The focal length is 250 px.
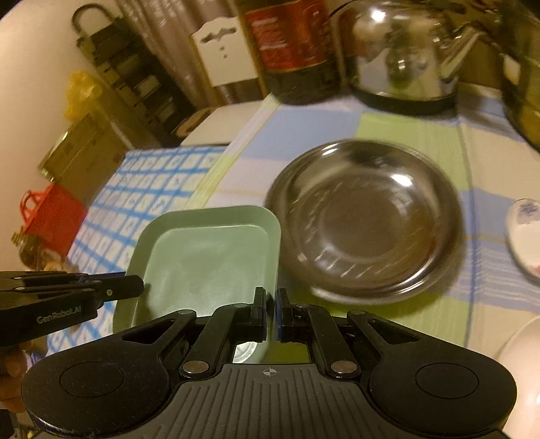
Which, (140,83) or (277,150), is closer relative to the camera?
(277,150)

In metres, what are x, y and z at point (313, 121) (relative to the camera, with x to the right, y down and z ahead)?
(0.078, -0.196, 0.406)

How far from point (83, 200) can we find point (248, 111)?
105.3 centimetres

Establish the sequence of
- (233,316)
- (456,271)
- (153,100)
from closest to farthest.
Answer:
(233,316), (456,271), (153,100)

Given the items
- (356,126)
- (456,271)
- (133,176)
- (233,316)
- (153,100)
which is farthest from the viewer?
(153,100)

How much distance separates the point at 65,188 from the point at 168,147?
0.95 m

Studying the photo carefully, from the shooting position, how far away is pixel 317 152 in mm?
305

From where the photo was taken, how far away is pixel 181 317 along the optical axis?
0.09 metres

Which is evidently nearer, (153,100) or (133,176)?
(133,176)

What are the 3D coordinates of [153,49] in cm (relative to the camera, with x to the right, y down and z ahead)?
(-96.2, -152.9, 151.2)

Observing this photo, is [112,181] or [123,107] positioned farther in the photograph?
[123,107]

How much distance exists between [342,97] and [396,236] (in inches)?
13.12

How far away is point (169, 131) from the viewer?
1919mm

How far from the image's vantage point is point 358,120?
375 millimetres

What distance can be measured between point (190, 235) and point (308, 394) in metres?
0.17

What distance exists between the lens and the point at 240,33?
3.200ft

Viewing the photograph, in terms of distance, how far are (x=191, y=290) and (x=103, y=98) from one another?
1.85m

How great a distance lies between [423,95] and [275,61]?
265 mm

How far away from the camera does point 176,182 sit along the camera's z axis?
3.098ft

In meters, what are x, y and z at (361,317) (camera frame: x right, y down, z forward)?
(0.033, 0.030, 0.083)

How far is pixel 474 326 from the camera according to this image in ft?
0.54

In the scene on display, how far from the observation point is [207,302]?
0.555 ft

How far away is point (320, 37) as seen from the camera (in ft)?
1.11
